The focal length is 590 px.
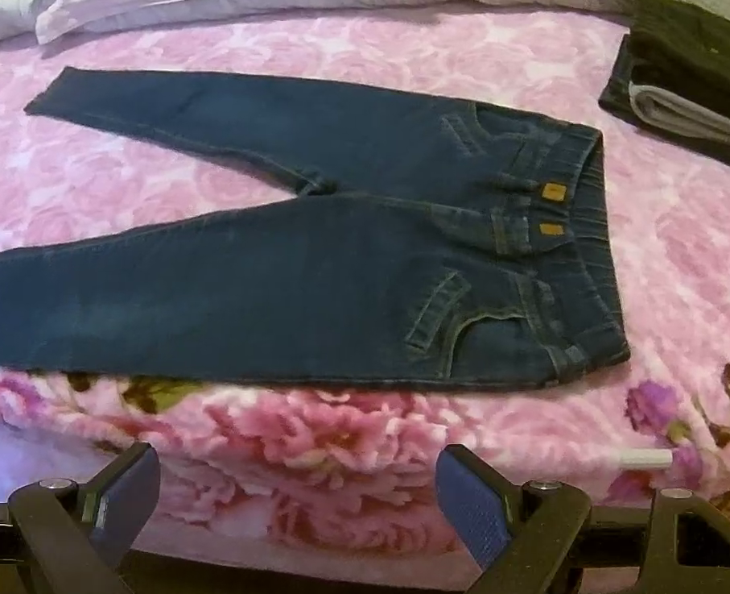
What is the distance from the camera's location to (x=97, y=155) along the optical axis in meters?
0.78

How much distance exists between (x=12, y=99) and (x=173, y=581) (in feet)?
2.89

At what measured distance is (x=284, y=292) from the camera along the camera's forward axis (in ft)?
1.89

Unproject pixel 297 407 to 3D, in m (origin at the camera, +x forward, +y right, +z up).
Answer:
(0.514, -0.058, -0.096)

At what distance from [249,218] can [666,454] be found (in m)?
0.48

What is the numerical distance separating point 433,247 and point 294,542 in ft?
1.14

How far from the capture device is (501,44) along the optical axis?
35.40 inches

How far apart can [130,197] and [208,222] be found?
155mm

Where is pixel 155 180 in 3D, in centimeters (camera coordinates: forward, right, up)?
(73.4, -27.0, 15.3)

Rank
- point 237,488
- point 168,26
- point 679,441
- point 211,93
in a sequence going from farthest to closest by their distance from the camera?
point 168,26 > point 211,93 > point 237,488 > point 679,441

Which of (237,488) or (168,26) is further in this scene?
(168,26)

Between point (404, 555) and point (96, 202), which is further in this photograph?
point (96, 202)

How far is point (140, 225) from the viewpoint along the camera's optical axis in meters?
0.68

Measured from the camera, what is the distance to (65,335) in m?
0.56

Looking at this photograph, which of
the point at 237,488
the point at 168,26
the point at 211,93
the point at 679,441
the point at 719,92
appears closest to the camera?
the point at 679,441

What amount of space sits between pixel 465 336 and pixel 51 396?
40.9 cm

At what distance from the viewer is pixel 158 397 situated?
526 millimetres

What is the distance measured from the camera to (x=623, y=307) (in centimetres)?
56.5

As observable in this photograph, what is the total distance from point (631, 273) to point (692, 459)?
0.21 metres

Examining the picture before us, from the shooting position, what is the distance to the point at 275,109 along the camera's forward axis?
806 millimetres

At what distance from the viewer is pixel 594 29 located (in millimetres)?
926

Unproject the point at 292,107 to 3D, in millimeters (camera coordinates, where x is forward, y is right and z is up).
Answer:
(806, -98, 267)

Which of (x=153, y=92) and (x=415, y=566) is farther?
(x=153, y=92)
